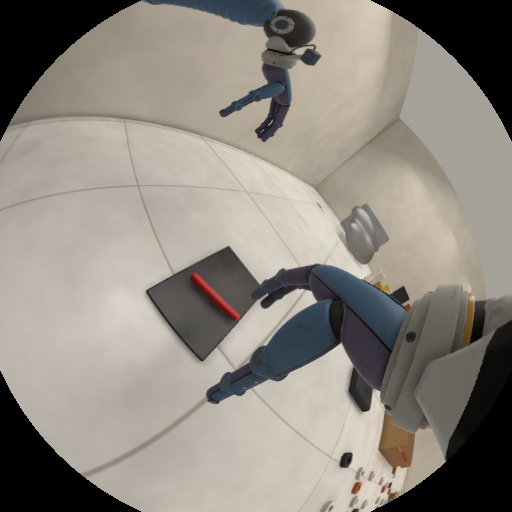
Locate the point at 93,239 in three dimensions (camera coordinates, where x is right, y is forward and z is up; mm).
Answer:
(-306, 212, 31)

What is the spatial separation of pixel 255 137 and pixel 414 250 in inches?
131.14

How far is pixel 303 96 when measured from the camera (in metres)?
0.85

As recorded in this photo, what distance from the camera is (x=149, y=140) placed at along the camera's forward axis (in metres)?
0.47

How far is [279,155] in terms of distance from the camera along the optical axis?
1509 mm

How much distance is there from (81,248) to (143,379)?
0.25 m

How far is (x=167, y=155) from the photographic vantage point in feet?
1.64

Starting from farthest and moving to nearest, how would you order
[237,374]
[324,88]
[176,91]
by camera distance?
[324,88] → [176,91] → [237,374]

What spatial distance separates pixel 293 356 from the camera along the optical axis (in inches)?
3.08

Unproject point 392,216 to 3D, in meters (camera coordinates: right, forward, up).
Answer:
(2.540, 2.364, 0.735)

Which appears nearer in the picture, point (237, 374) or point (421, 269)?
point (237, 374)

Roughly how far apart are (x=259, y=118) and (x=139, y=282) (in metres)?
1.25

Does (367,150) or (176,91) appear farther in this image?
(367,150)

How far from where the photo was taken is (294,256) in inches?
27.90

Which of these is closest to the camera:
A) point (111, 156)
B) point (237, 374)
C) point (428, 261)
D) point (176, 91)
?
point (237, 374)

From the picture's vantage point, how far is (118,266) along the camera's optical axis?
9.15 inches

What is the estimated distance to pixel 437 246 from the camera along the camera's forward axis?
74.21 inches

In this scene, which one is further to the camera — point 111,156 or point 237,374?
point 111,156

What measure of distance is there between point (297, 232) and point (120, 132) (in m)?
0.98

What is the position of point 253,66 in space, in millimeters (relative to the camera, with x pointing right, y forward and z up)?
(-14, 496, 1029)

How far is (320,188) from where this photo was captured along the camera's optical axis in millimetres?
3026

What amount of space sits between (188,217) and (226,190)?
0.902 ft

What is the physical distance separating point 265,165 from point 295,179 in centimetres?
83.3
